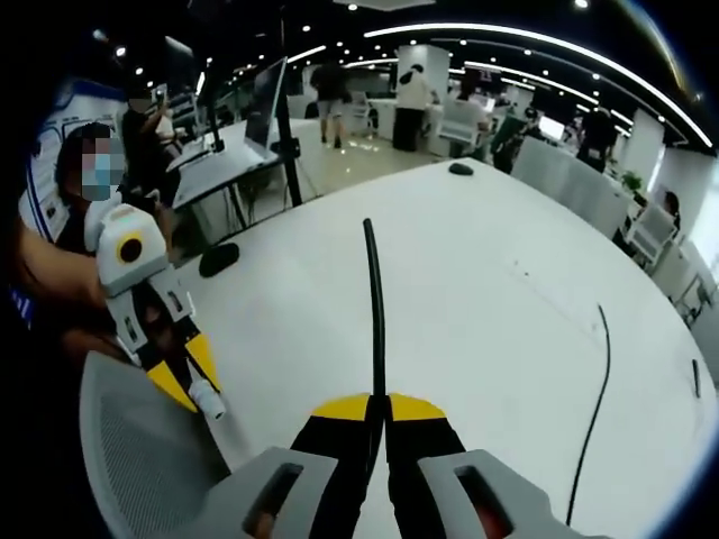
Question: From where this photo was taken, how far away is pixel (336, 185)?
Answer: 2335 mm

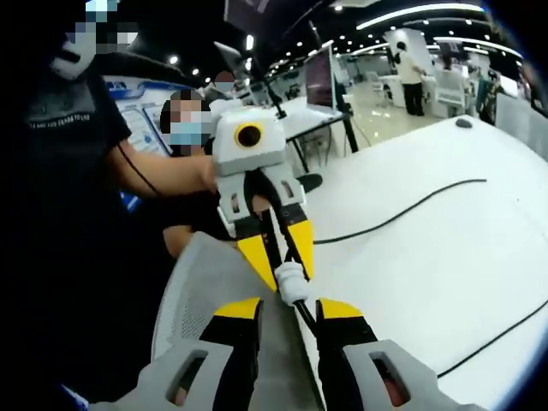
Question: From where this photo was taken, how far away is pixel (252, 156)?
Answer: 168 mm

